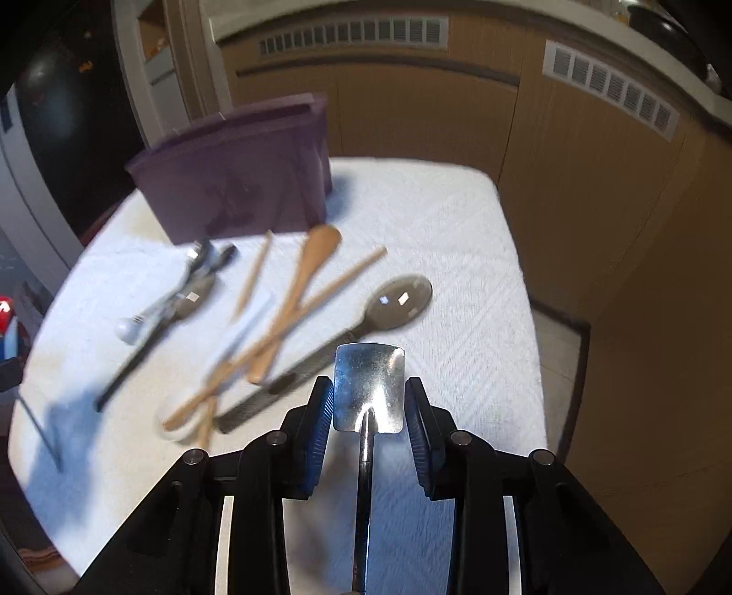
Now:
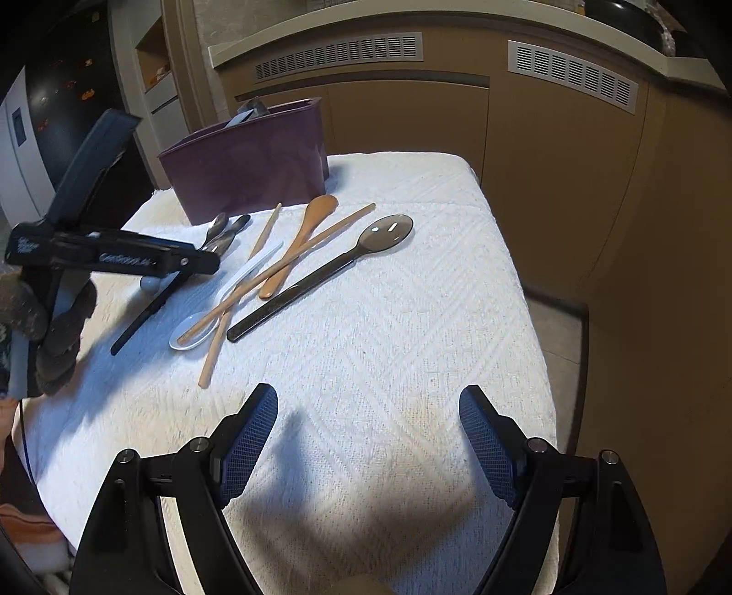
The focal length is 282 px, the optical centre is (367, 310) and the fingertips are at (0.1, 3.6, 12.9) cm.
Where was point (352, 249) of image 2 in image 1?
[357, 324]
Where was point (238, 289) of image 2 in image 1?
[223, 367]
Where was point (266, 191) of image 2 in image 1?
[256, 209]
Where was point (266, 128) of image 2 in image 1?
[257, 139]
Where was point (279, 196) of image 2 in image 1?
[272, 217]
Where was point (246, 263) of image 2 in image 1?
[232, 325]
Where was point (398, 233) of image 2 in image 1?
[412, 306]
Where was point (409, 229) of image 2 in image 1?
[426, 301]
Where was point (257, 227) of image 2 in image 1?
[244, 265]
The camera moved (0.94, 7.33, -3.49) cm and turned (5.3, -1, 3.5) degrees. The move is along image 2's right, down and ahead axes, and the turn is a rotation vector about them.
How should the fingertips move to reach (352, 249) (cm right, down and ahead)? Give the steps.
In image 1: (357, 324)
Lens distortion: small
With the camera's turn undone = (357, 324) rotated by (-5.3, 1, -3.5) degrees = (364, 351)
Shift in y = 351 - 249 = 102 px
Pixels from centre = 351 - 310 = 41 px
Depth = (focal length * move down - pixels from centre * move ahead) / shift = (282 * 7.33 - 41 * (-3.49)) / 102 = (2067.06 - (-143.09)) / 102 = 2210.15 / 102 = 21.7 cm
Right of the camera = (x - centre x) * depth / focal length = (352 - 367) * 21.7 / 282 = -1.2 cm
Down from the camera = (y - centre y) * depth / focal length = (249 - 310) * 21.7 / 282 = -4.7 cm
Offset = (right, down, depth) - fingertips = (-1.2, -4.7, 21.7) - (0.1, 3.6, 12.9) = (-1.3, -8.3, 8.8) cm
Would closing now pinch that exact spot? no
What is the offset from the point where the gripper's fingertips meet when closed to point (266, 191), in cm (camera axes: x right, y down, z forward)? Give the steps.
In image 1: (256, 209)
Lens distortion: too large to triangulate
Depth by eye: about 26.9 cm
Right of the camera: about -10.8 cm
Down from the camera: about -12.8 cm
Offset = (right, down, depth) - fingertips = (-10.8, -12.8, 26.9) - (0.1, 3.6, 12.9) = (-10.9, -16.4, 14.0) cm
Would closing now pinch that exact spot? no
